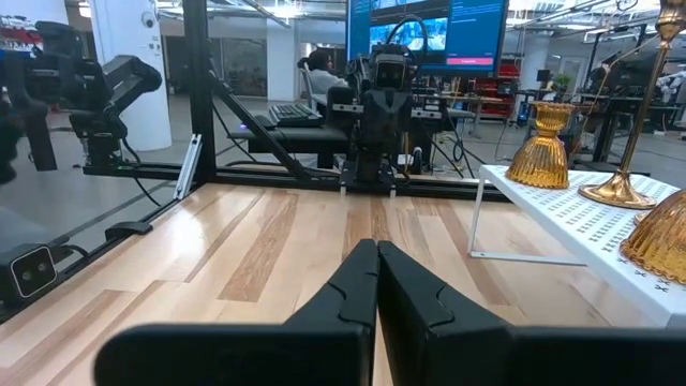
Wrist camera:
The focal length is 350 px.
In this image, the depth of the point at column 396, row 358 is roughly 8.0 cm.
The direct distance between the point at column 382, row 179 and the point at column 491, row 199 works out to 24.0 cm.
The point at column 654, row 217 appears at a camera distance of 23.3 cm.
